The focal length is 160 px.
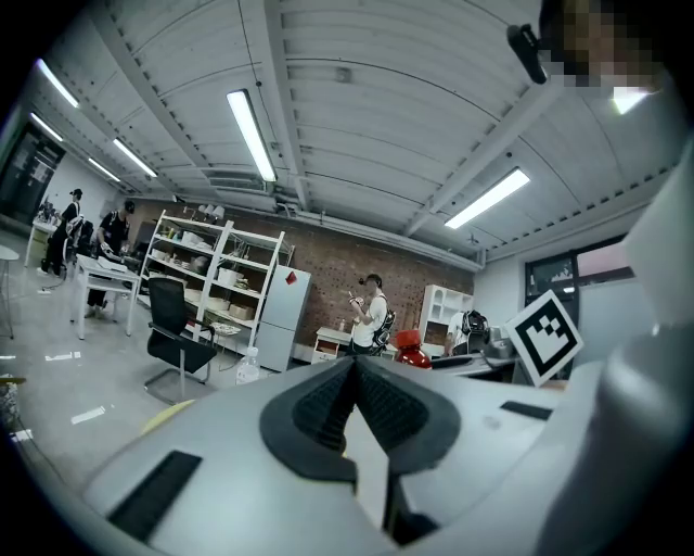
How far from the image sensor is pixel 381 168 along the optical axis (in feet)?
6.029

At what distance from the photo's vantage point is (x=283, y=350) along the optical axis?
2.078 metres

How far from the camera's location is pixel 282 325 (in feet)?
6.973

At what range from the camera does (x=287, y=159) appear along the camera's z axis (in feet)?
5.677

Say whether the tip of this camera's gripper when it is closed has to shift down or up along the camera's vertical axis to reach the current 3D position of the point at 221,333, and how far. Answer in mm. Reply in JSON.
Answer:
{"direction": "down", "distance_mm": 675}

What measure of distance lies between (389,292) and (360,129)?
8.256ft

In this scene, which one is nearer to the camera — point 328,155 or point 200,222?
point 328,155

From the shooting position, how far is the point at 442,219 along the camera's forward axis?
6.843 ft

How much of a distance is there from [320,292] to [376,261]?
1.195m

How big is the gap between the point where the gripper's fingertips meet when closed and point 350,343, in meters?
2.023

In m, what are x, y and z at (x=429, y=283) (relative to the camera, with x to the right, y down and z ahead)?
(1.611, 0.165, 3.077)

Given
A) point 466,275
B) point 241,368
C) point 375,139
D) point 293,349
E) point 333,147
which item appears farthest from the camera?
point 466,275

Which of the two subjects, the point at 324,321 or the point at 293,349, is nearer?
the point at 293,349

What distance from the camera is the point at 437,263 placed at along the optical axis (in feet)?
10.423

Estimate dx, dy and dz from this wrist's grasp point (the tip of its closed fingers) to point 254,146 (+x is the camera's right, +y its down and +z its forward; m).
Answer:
(-1.018, -1.435, 1.221)

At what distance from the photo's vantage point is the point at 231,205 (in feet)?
9.416

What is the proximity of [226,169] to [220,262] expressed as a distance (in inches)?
61.63

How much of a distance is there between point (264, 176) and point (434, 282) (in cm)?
342.2

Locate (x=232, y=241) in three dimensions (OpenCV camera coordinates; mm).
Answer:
(-2295, -672, 2803)

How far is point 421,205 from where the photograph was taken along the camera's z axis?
7.523 feet

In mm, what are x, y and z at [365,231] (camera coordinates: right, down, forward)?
(291, -761, 2779)

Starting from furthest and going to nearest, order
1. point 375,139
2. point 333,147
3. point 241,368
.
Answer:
point 333,147 > point 375,139 > point 241,368

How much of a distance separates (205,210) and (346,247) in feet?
8.985

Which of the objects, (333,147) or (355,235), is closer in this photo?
(333,147)

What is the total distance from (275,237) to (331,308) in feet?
5.634

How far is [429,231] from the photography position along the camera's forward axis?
114.14 inches

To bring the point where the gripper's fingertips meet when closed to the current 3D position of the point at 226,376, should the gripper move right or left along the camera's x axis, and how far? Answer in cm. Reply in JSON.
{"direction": "left", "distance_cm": 146.1}
